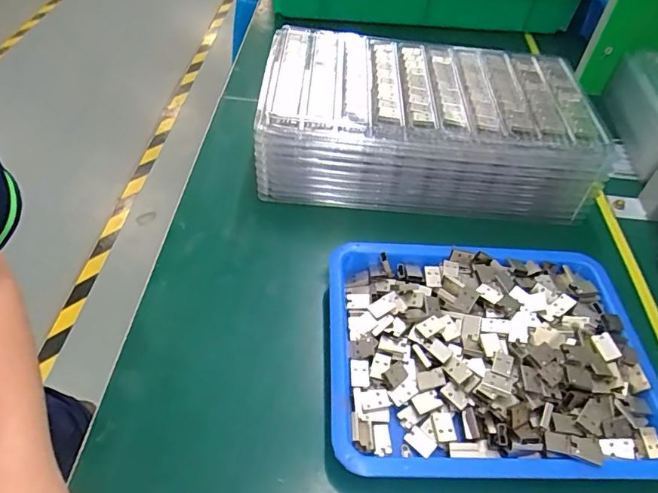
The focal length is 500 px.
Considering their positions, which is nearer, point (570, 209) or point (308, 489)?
point (308, 489)

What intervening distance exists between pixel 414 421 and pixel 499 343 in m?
0.08

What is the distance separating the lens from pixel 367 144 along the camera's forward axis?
0.41 m

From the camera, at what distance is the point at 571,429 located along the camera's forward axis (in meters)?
0.30

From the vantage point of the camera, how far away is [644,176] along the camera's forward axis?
497mm

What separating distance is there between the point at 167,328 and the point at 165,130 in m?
1.60

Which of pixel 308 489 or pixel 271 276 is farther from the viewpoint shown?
pixel 271 276

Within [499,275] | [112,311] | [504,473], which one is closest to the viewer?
[504,473]

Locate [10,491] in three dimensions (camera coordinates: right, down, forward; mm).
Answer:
(-154, 118, 243)

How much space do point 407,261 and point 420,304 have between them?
43 mm

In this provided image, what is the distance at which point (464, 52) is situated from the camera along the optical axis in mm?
504

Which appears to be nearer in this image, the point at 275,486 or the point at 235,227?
the point at 275,486

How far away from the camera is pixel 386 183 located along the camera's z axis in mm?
437

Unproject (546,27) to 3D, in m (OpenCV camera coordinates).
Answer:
(0.301, -0.303, 0.690)

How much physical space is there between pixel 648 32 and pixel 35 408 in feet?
2.33

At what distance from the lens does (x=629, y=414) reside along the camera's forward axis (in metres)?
0.31

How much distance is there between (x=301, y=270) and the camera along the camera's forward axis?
15.74 inches

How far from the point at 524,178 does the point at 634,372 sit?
0.566 feet

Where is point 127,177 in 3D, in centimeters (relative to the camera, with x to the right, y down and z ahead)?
(-65.3, -22.4, 163.7)

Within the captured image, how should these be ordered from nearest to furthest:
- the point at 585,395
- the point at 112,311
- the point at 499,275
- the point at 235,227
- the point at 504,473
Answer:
the point at 504,473
the point at 585,395
the point at 499,275
the point at 235,227
the point at 112,311

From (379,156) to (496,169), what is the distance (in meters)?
0.10

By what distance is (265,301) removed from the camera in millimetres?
377

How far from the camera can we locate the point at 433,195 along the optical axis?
444 mm
